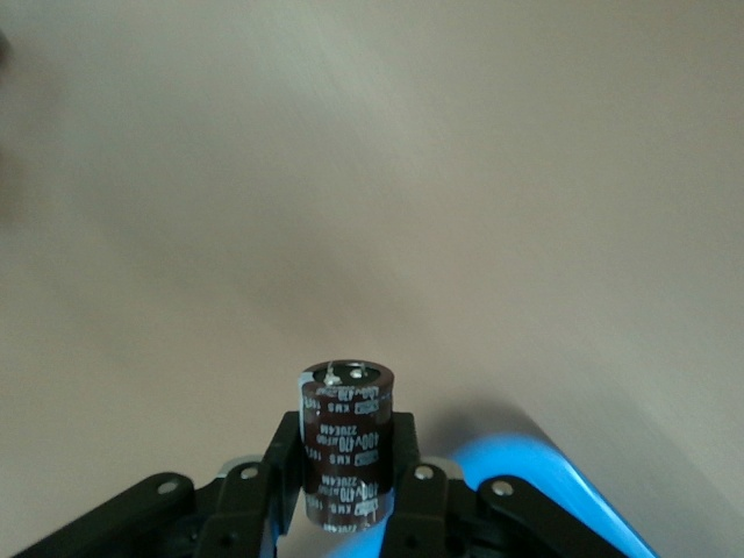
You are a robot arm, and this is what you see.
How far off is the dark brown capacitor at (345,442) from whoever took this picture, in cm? The camera is 13.2 cm from the dark brown capacitor at (345,442).
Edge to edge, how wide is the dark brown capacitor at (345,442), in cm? Around 2.7 cm across.
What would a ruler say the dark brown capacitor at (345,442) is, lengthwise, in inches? Roughly 2.0 in at its longest.
